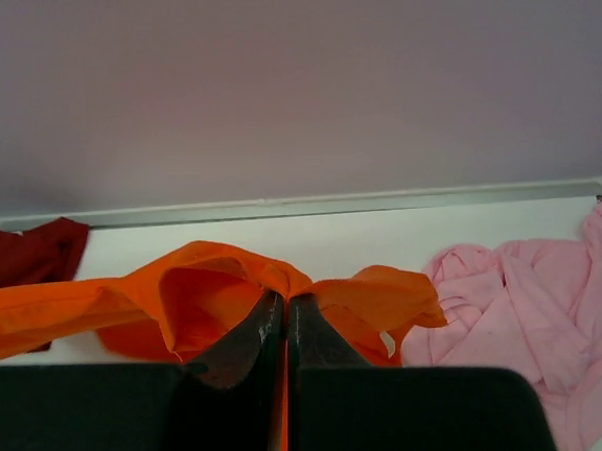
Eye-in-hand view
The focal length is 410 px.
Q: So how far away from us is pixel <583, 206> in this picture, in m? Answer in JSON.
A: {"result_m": 0.564}
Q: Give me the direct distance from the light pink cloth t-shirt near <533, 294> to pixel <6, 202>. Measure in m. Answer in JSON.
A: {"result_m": 0.851}
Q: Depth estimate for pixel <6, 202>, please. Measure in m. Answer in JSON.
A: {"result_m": 0.733}
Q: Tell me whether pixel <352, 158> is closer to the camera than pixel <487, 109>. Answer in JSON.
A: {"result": false}
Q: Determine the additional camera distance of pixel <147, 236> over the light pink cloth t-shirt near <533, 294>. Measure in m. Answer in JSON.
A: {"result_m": 0.197}
